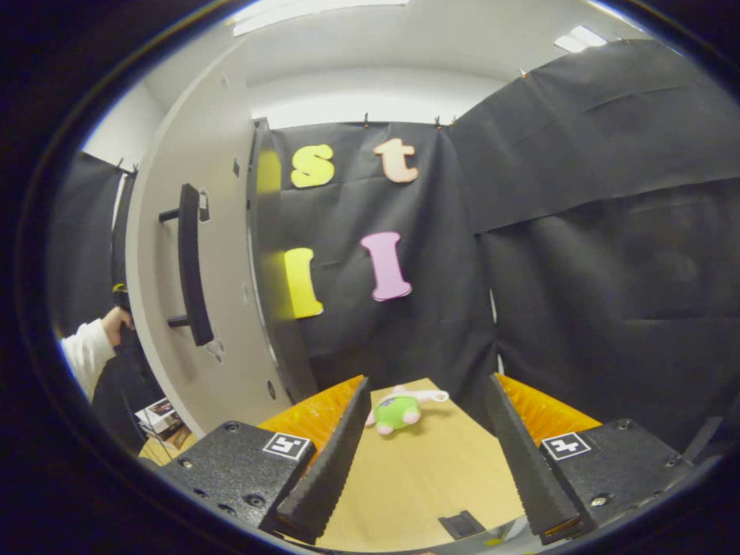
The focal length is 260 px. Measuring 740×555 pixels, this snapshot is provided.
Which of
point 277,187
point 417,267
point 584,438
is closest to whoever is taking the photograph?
point 584,438

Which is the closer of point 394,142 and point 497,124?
point 497,124

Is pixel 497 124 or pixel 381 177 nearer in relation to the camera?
pixel 497 124

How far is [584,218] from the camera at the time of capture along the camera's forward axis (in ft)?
1.52

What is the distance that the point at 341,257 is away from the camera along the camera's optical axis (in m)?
0.93

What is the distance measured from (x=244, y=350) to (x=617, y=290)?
777mm

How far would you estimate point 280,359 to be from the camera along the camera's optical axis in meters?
0.45

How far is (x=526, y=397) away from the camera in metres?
0.10

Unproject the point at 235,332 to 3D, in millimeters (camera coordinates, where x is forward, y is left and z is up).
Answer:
(309, 190, -81)

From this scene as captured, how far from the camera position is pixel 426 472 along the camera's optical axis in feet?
1.27

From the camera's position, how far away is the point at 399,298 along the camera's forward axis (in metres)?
0.91

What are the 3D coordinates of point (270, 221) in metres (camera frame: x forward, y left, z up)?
(0.567, 0.244, 0.148)

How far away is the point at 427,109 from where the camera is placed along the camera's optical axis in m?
0.96

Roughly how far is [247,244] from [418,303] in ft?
2.13

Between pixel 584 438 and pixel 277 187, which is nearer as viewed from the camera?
pixel 584 438

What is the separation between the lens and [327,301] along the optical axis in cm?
91.3

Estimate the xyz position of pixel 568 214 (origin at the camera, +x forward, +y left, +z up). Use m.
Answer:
(0.509, -0.521, 0.201)

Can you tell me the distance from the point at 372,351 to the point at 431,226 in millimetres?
574

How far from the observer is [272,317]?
0.47m

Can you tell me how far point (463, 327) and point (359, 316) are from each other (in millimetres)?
390

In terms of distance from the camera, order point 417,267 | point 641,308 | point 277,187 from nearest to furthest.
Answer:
point 641,308, point 277,187, point 417,267

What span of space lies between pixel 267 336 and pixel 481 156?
93.9 cm

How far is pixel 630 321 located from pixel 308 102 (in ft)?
5.33
